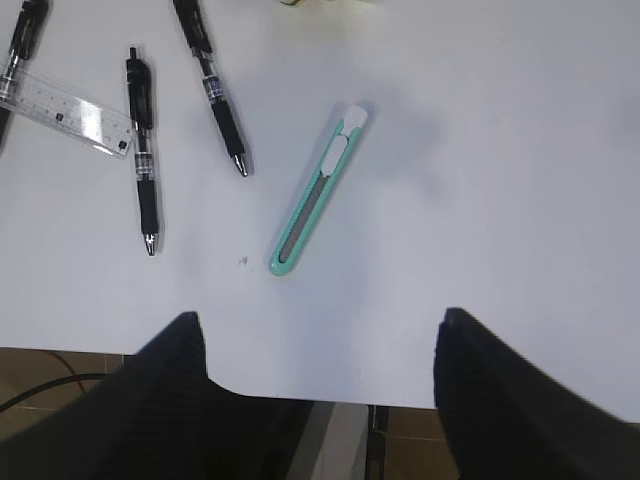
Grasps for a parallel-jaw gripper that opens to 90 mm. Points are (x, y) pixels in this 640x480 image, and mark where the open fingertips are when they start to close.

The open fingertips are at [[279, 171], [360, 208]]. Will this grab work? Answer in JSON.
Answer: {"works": true}

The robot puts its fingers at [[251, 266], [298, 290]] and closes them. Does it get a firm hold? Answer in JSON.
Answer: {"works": false, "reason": "slips"}

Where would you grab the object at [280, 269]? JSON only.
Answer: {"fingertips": [[293, 181], [341, 206]]}

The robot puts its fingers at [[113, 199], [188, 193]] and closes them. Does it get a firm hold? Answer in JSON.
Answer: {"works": true}

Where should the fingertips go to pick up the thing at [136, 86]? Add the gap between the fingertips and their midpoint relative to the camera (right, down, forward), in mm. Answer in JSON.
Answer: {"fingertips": [[125, 154], [167, 150]], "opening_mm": 32, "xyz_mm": [-127, -50, 356]}

